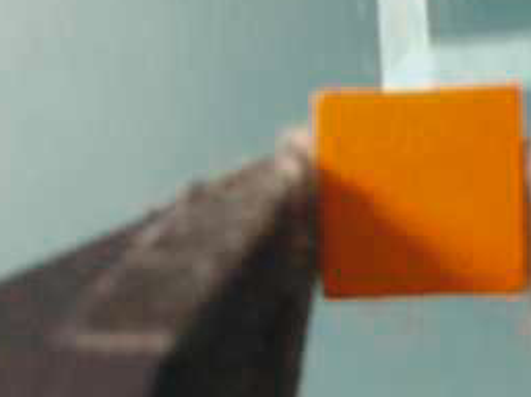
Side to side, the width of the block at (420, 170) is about 1 inch.
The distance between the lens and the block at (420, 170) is 6 inches.
